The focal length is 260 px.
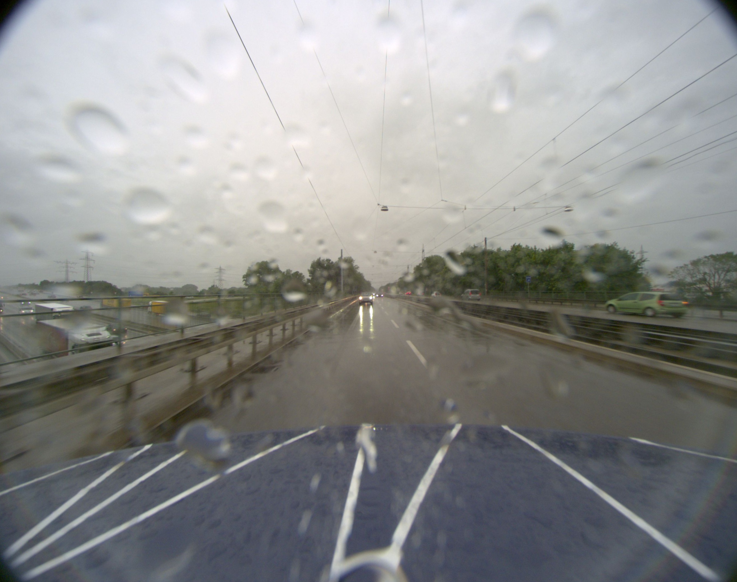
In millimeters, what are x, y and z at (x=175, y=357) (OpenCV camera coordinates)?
(-3426, 1170, 4680)

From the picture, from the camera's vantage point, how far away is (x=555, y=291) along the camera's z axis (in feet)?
121

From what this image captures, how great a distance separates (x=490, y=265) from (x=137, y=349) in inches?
2211

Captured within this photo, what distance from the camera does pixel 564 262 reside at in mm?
35951

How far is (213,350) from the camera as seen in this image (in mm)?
5204

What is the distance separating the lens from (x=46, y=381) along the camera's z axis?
15.6 ft

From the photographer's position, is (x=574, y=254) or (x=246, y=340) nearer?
(x=246, y=340)

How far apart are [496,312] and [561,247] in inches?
1324

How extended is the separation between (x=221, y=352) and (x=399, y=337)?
547 centimetres

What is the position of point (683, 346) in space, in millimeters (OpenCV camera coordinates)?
(7900, 1385, 6591)

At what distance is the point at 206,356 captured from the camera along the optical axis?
486 cm

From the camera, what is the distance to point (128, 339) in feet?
24.1

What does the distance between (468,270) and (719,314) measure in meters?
49.6

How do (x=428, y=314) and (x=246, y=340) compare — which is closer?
(x=246, y=340)

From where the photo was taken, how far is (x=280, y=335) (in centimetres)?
967

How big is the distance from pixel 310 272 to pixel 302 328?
199ft

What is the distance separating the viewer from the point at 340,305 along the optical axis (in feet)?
94.6

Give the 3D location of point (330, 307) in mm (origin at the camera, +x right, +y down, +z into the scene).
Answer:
(-2856, 1223, 19478)

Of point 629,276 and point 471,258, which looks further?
point 471,258

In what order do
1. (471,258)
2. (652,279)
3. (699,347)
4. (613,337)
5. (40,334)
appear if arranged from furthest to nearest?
1. (471,258)
2. (652,279)
3. (613,337)
4. (699,347)
5. (40,334)

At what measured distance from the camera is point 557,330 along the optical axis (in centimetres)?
1010

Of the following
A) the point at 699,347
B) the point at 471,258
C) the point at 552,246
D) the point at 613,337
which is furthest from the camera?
the point at 471,258

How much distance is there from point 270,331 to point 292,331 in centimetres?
271
